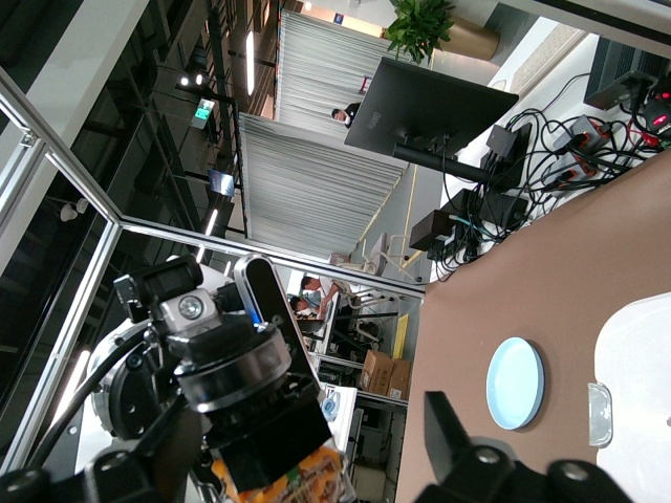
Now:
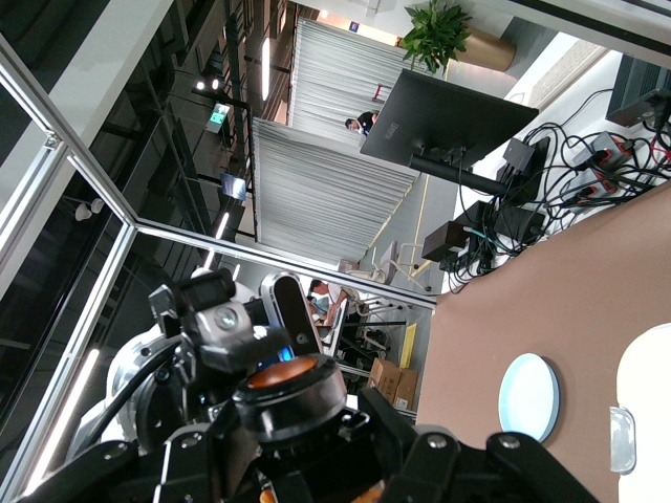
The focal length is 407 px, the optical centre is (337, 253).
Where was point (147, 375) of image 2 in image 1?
[116, 361]
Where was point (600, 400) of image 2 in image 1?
[580, 378]
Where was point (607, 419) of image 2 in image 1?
[586, 396]
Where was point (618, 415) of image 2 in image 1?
[595, 391]
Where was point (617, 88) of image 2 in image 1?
[594, 72]
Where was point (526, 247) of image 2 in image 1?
[510, 233]
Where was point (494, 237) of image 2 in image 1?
[479, 224]
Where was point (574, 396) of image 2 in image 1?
[558, 377]
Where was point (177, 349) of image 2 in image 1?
[145, 334]
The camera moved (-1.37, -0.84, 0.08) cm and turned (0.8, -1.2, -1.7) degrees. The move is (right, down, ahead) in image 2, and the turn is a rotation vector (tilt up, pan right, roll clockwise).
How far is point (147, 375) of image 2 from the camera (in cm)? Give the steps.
Match in image 1: (116, 361)
Lens distortion: small
Without the rotation = (116, 361) rotated by (-0.8, 1.2, 1.7) degrees = (123, 359)
Disparity in x = 123 - 147 = -24 px
Pixels from centre = 123 - 337 = -214 px
Depth = (focal length · move right - pixels from centre · move ahead) / disparity = (407 · (-1.37) - (-214) · 0.08) / (-24) = (-557.59 - (-17.12)) / (-24) = -540.47 / (-24) = 22.5 cm
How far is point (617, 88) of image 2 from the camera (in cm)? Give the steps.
Match in image 1: (594, 72)
Lens distortion: small
Without the rotation = (594, 72) rotated by (-0.8, 1.2, 1.7) degrees = (610, 84)
Disparity in x = 610 - 617 = -7 px, too small to triangulate
Depth by eye ≈ 75.2 cm
